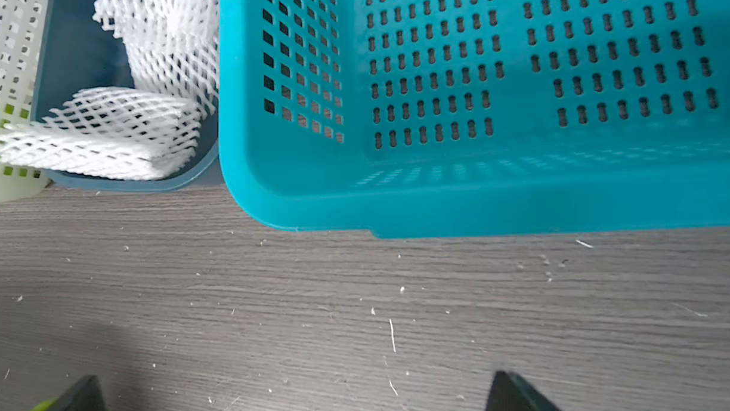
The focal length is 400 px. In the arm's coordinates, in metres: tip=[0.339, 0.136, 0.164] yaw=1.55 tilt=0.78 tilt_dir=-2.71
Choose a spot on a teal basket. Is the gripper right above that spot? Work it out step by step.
Teal basket: at (560, 200)
Where the gripper would land: (411, 315)
Gap right in the image ≈ 0.063 m
Gap up in the image ≈ 0.045 m
Image right, in the arm's axes = (cos(yaw), sin(yaw)) = (cos(1.55), sin(1.55)) = (0.021, 1.000)
Image up, in the arm's axes = (-sin(yaw), cos(yaw)) = (-1.000, 0.021)
Move = gap right × image right + gap up × image up = 0.063 × (0.021, 1.000) + 0.045 × (-1.000, 0.021) = (-0.044, 0.064) m
Goal = tip + move = (0.339, 0.136) + (-0.044, 0.064) = (0.295, 0.200) m
Distance to move = √((-0.044)² + 0.064²) = 0.078 m
Lined up (within 0.02 m)? 0.078 ≥ 0.02, so no
